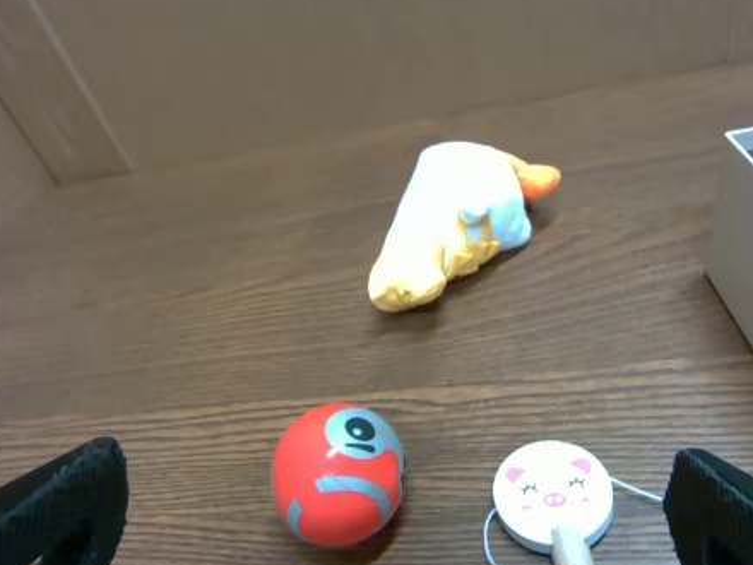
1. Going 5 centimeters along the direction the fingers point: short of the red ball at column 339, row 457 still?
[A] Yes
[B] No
A
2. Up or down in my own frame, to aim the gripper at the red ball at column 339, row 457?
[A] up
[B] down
B
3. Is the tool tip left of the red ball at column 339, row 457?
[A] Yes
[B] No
B
